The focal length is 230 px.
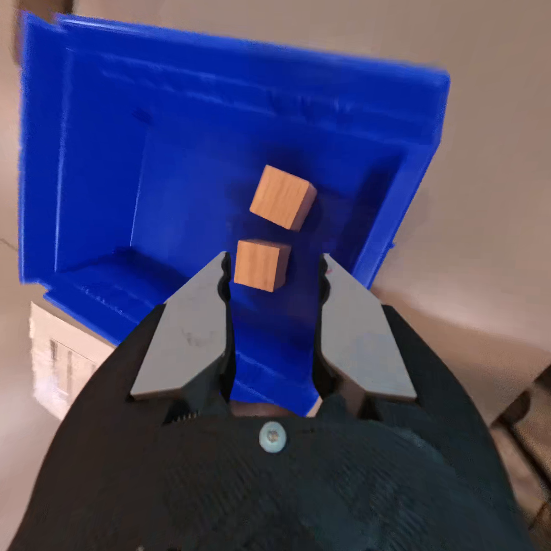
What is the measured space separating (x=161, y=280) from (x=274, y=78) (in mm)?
239

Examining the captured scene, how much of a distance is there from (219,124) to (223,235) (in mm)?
108

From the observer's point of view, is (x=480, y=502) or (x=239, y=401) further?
(x=239, y=401)

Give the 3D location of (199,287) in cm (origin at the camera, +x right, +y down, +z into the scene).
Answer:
(-3.3, 0.5, 10.0)

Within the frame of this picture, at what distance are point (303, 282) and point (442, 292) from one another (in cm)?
11.7

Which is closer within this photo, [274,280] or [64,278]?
[274,280]

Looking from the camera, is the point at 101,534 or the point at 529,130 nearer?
the point at 101,534

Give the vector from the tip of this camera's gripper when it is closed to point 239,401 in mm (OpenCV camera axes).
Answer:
(-27, 110, 23)

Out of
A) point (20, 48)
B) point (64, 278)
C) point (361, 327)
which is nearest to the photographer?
point (361, 327)

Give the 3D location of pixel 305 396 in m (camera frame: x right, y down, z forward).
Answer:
(0.024, 0.098, 0.187)

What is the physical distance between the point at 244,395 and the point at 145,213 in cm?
24.0

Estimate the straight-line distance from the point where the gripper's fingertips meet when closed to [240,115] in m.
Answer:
0.126

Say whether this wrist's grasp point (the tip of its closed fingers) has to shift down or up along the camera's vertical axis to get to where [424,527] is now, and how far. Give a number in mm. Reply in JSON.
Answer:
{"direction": "down", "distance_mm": 57}

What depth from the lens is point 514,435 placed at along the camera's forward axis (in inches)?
30.81

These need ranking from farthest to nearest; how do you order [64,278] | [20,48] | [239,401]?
[20,48] → [64,278] → [239,401]

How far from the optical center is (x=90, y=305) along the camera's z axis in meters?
0.214

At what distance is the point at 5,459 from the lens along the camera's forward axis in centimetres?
57.3

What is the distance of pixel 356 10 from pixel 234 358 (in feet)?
0.882

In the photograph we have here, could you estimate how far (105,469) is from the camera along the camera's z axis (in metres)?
0.046

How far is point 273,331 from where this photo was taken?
0.248m

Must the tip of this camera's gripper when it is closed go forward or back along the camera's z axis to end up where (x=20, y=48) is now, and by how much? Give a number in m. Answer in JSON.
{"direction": "forward", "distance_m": 0.161}

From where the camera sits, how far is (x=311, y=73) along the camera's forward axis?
0.115 m

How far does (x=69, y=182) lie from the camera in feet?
0.716

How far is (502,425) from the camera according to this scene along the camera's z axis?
784 millimetres

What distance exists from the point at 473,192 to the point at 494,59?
0.288 ft

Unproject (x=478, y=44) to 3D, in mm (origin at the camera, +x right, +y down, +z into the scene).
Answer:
(141, -160, 161)

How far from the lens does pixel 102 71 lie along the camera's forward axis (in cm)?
20.3
